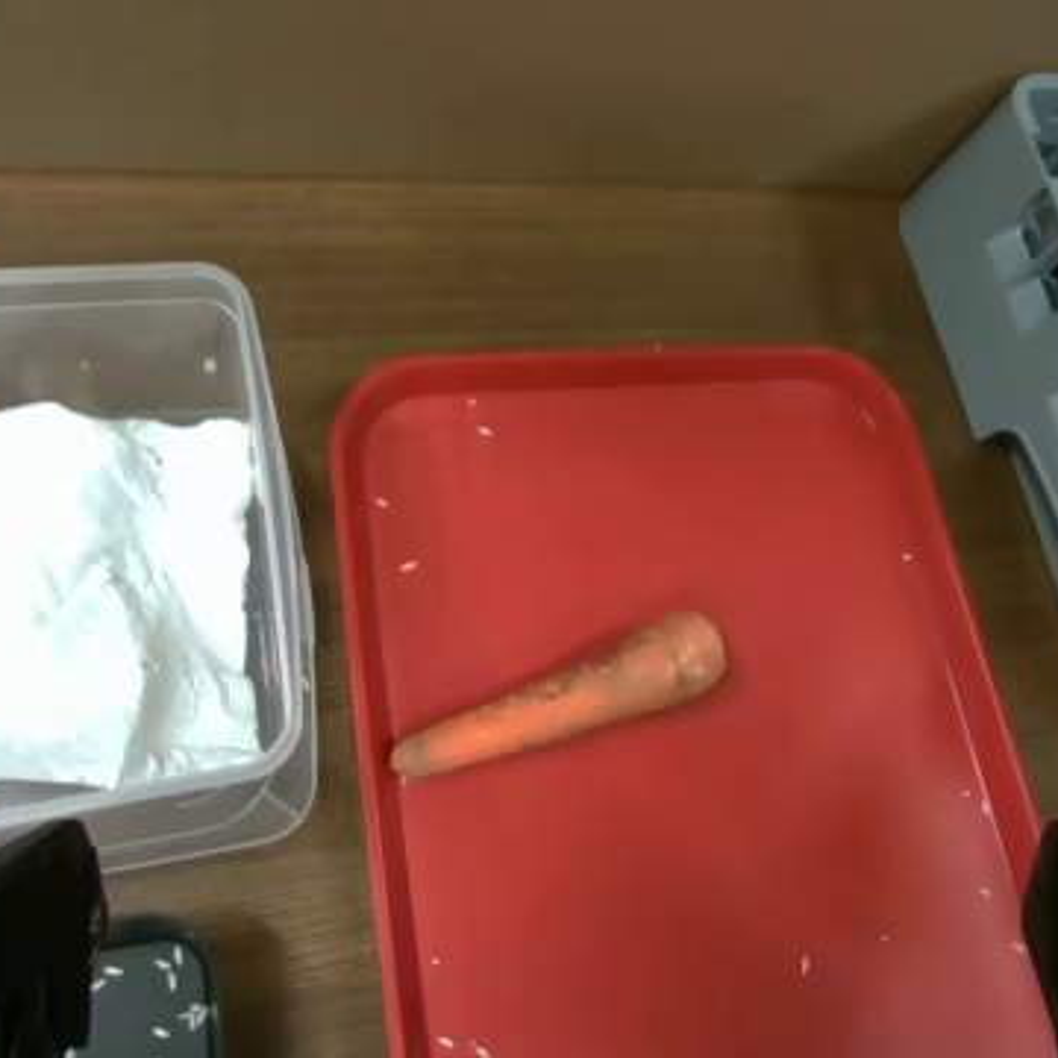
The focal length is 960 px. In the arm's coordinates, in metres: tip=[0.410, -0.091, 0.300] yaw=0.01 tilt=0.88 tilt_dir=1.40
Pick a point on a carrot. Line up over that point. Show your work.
Carrot: at (665, 665)
Where the gripper would land: (402, 919)
Gap right in the picture: about 0.099 m
Gap up in the picture: about 0.099 m
Picture right, in the arm's axes = (cos(yaw), sin(yaw)) = (cos(0.01), sin(0.01)) = (1.000, 0.010)
Picture up, in the arm's axes = (-sin(yaw), cos(yaw)) = (-0.010, 1.000)
Move = gap right * picture right + gap up * picture up = 0.099 * (1.000, 0.010) + 0.099 * (-0.010, 1.000) = (0.098, 0.100) m
New position = tip + move = (0.410, -0.091) + (0.098, 0.100) = (0.508, 0.009) m
Distance to move = sqrt(0.098^2 + 0.100^2) = 0.140 m
Lined up before moving (within 0.02 m)? 0.140 >= 0.02, so no
